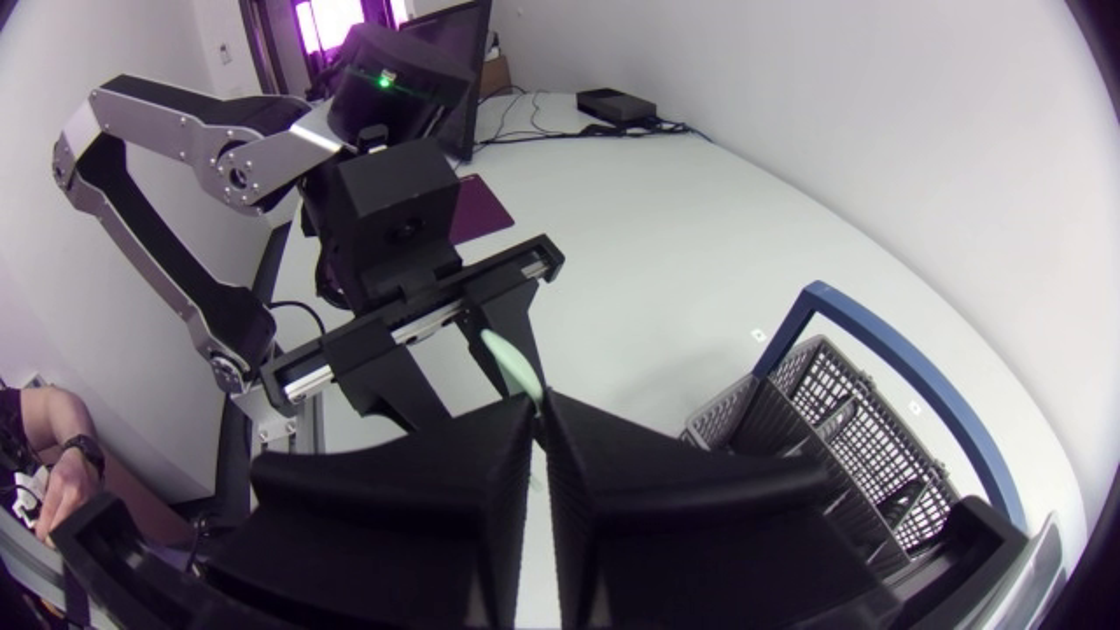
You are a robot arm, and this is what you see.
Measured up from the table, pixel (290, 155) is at 296 millimeters.
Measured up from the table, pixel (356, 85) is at 322 millimeters.
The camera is 343 millimeters above the table.
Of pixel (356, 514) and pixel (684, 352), pixel (356, 514) is higher.
